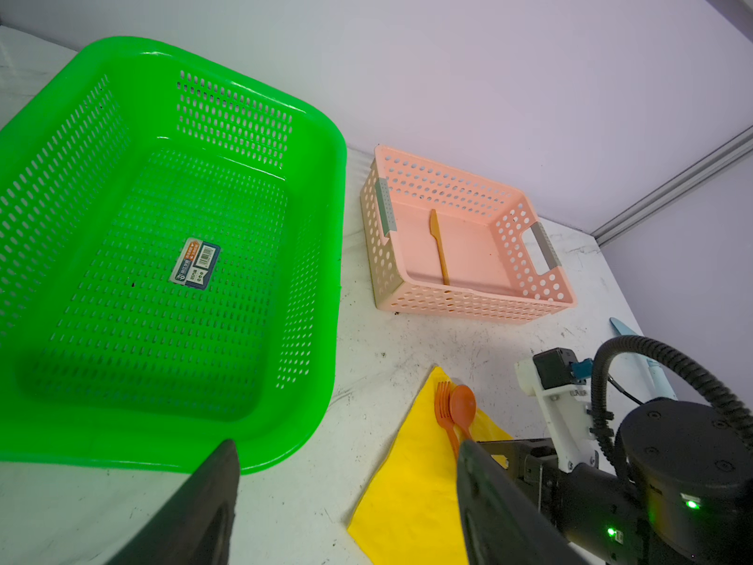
- Which way, right or left, is the wrong direction to pan the camera to centre the green basket at <78, 361>?
- right
- If you stood beside the camera facing the same way as the lens, which side is the green basket at <78, 361> on, right or left?
- left
